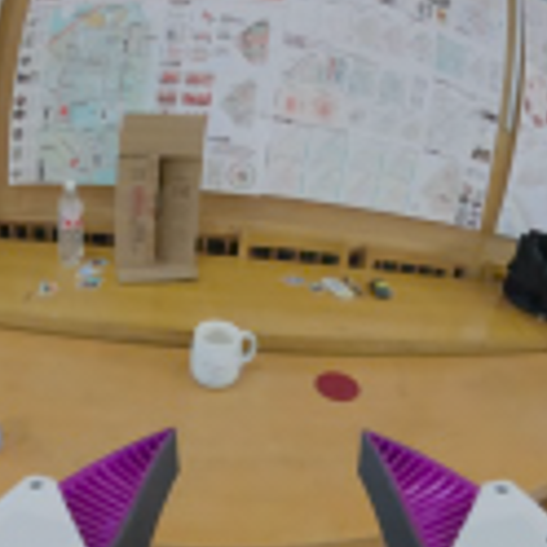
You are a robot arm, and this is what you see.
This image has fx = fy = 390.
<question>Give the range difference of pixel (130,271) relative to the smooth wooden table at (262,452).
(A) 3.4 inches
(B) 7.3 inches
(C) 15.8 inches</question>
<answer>C</answer>
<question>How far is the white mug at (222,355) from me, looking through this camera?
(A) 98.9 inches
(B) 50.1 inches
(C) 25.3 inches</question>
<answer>C</answer>
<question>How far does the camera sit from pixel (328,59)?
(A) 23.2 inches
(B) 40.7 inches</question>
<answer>B</answer>
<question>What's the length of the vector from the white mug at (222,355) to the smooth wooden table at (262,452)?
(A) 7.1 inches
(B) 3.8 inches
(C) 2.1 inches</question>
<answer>A</answer>
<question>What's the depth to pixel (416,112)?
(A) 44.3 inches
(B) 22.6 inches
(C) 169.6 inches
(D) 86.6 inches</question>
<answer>A</answer>
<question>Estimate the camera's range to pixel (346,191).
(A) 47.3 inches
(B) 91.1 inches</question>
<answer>A</answer>
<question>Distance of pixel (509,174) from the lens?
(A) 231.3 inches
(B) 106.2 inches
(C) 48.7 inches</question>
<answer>C</answer>
